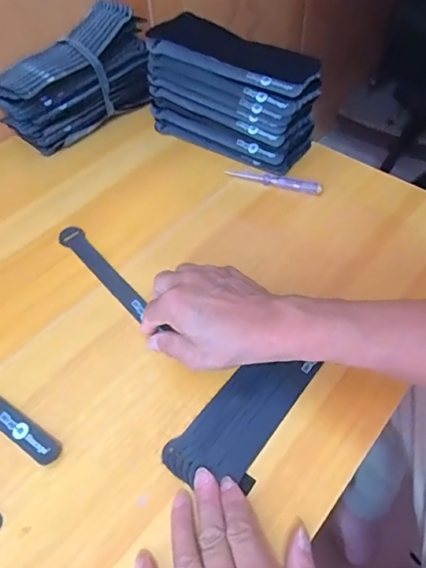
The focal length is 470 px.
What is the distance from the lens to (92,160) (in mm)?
631

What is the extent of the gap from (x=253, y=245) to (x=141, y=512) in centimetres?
34.9

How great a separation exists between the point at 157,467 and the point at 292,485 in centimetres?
10.8

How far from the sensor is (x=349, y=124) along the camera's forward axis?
1.445 m

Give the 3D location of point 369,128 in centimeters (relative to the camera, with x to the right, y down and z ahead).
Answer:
(48.4, -48.0, 144.8)

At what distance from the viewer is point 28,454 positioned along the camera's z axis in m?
0.389

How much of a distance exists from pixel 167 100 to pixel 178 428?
0.413 m

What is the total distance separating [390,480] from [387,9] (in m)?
1.237

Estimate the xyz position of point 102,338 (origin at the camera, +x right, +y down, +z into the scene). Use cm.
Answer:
(-10.5, 5.3, 45.8)

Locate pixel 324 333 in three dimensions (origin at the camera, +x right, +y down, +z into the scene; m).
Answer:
(0.084, 0.037, 0.350)

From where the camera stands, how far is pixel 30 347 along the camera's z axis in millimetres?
459

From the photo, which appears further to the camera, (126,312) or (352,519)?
(352,519)

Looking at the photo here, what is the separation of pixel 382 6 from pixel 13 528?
1.473 metres

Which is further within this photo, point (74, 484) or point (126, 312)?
point (126, 312)

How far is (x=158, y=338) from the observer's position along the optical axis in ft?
1.410

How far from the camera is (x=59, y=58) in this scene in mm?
583

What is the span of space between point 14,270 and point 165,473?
281 mm

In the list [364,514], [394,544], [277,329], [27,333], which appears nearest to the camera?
[277,329]

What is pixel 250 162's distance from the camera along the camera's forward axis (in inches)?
23.55

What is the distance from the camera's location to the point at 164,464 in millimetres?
376

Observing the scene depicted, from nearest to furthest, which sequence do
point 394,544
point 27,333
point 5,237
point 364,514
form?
point 27,333 < point 5,237 < point 364,514 < point 394,544

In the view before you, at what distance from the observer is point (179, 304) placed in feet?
1.231

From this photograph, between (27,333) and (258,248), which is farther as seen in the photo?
(258,248)
